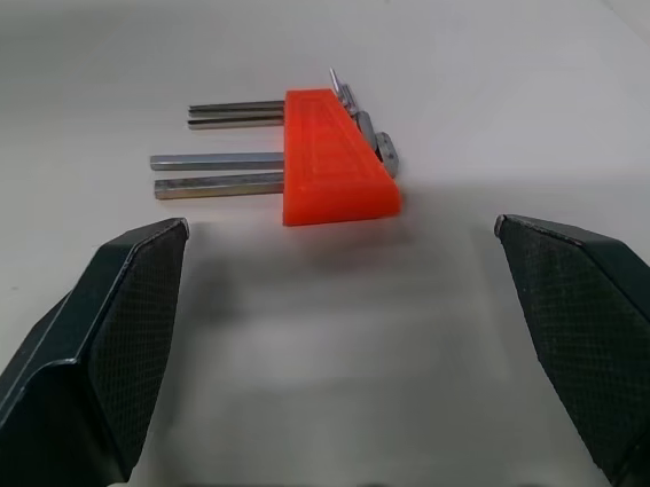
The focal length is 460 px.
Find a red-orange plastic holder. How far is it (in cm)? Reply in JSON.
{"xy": [337, 180], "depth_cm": 10.8}
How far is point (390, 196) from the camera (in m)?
0.108
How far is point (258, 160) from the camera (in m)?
0.120
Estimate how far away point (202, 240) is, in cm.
10.8
